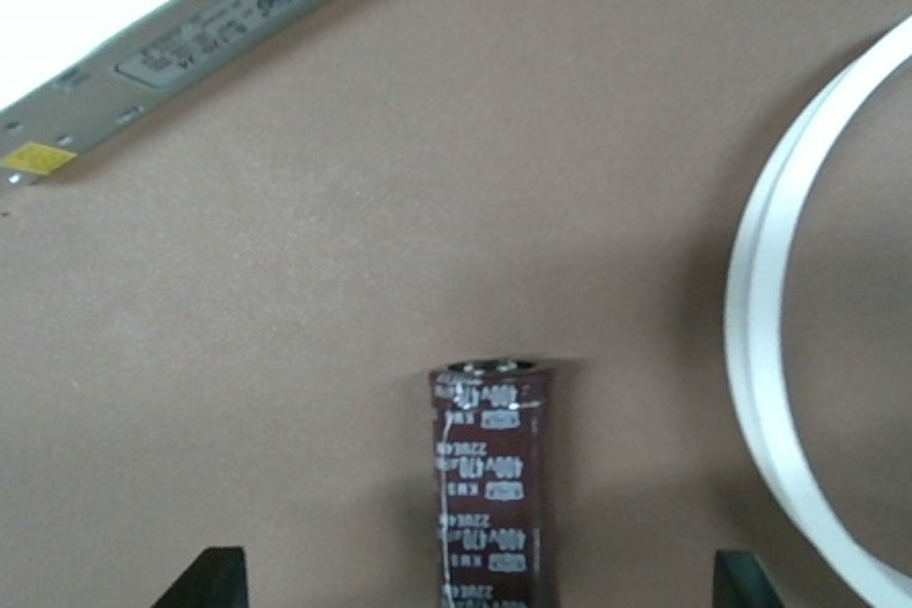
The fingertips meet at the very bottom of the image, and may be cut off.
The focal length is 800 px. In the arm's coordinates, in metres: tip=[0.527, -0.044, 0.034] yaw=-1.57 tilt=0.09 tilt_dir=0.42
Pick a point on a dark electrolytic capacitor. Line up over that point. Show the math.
Dark electrolytic capacitor: pixel (489, 402)
Where the gripper would land: (486, 570)
Error right in the picture ≈ 0.001 m
Error up in the picture ≈ 0.038 m
Picture right, in the arm's axes = (cos(yaw), sin(yaw)) = (cos(-1.57), sin(-1.57)) = (0.001, -1.000)
Picture up, in the arm's axes = (-sin(yaw), cos(yaw)) = (1.000, 0.001)
Move = error right × picture right + error up × picture up = 0.001 × (0.001, -1.000) + 0.038 × (1.000, 0.001) = (0.038, -0.001) m
Target = tip + move = (0.527, -0.044) + (0.038, -0.001) = (0.565, -0.045) m
Distance to move = √(0.038² + (-0.001)²) = 0.038 m
Lined up already (within 0.02 m)? 0.038 ≥ 0.02, so no
